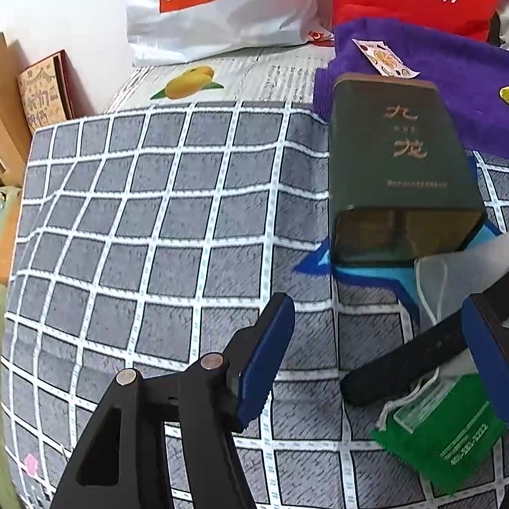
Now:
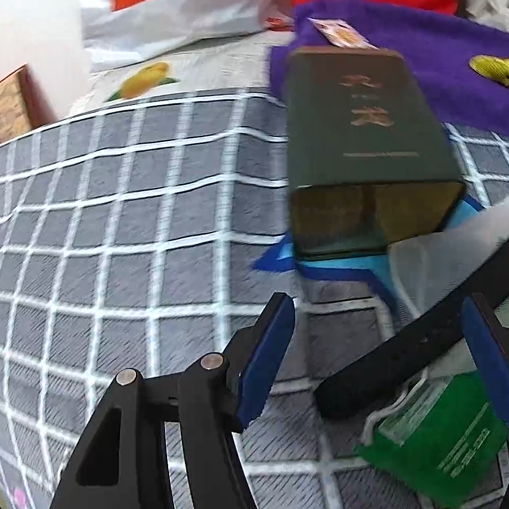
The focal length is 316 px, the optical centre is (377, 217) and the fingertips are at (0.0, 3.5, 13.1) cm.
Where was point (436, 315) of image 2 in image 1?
[449, 324]
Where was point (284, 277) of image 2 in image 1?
[321, 280]
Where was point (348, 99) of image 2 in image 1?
[389, 131]
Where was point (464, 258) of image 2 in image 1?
[479, 276]
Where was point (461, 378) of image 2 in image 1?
[468, 378]
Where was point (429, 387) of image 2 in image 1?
[440, 384]
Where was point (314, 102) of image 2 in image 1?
[360, 130]
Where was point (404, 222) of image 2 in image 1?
[429, 241]
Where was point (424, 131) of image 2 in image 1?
[454, 165]
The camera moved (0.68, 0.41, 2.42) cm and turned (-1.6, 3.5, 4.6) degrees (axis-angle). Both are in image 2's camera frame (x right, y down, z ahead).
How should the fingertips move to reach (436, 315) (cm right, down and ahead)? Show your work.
Same point in image 1: (449, 324)
Lens distortion: small
With the camera's turn undone = (449, 324) rotated by (1.6, -3.5, -4.6) degrees = (436, 308)
Shift in y = 308 - 315 = -7 px, too small to triangulate
Estimated depth ≈ 13.4 cm
Right of the camera ≈ 2.6 cm
Down from the camera ≈ 4.4 cm
Offset = (right, down, depth) - fingertips = (2.6, 4.4, 13.4) - (0.0, 3.5, 13.1) = (2.6, 0.9, 0.3) cm
Would closing now pinch that exact spot? maybe
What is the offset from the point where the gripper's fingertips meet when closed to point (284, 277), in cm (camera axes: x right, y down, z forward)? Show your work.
Same point in image 1: (321, 280)
Lens distortion: too large to triangulate
Estimated depth ≈ 15.3 cm
Right of the camera ≈ -4.7 cm
Down from the camera ≈ 3.0 cm
Offset = (right, down, depth) - fingertips = (-4.7, 3.0, 15.3) - (0.0, 3.5, 13.1) = (-4.7, -0.5, 2.2) cm
Would closing now pinch that exact spot? no
